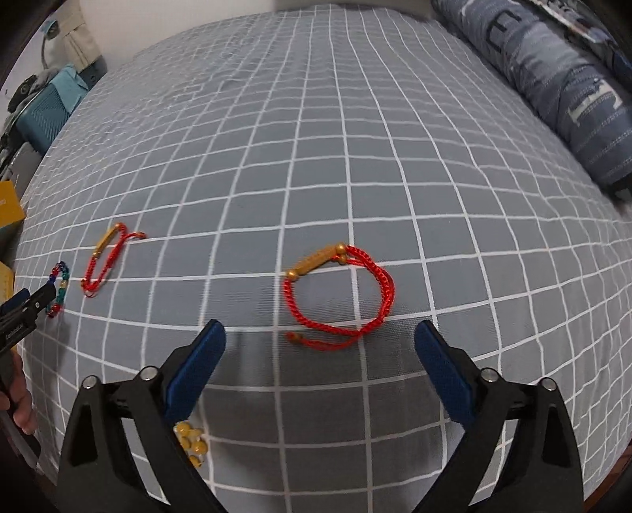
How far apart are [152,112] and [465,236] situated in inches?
20.50

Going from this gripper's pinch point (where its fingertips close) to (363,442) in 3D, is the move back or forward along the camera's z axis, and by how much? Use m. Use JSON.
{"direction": "back", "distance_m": 0.019}

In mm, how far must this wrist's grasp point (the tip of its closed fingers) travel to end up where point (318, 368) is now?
28

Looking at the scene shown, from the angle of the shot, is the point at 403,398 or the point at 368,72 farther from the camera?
the point at 368,72

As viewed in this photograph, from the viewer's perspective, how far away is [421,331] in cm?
10.3

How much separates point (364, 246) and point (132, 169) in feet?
0.997

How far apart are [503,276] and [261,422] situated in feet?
0.657

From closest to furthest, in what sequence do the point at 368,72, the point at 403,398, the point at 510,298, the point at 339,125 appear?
1. the point at 403,398
2. the point at 510,298
3. the point at 339,125
4. the point at 368,72

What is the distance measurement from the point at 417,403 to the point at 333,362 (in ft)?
0.193

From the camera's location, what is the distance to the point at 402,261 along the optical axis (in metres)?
0.162

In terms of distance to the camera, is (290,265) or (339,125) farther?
(339,125)

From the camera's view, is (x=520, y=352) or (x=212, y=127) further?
(x=212, y=127)

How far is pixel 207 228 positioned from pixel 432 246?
0.571 ft

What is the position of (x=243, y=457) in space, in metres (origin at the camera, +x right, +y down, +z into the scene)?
(-0.049, 0.123, 0.105)

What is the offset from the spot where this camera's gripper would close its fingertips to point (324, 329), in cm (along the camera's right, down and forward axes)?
(0.0, 0.6, 1.0)

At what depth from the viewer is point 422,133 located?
0.787ft

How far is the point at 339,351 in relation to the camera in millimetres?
136

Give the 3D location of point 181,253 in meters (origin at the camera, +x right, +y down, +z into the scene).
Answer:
(-0.111, -0.003, 0.168)

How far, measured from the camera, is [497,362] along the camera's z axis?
0.414ft

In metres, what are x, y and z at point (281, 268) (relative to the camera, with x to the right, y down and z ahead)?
(-0.028, 0.008, 0.161)

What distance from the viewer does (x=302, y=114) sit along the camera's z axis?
0.258m

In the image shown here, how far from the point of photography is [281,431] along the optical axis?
11.4 centimetres

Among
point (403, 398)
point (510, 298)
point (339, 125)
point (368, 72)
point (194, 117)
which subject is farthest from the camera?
point (368, 72)

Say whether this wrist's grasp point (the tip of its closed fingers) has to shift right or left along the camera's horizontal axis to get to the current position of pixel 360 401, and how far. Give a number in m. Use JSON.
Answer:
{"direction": "right", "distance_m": 0.020}

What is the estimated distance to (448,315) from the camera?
0.469ft

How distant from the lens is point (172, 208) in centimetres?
19.2

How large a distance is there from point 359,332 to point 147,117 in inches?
19.20
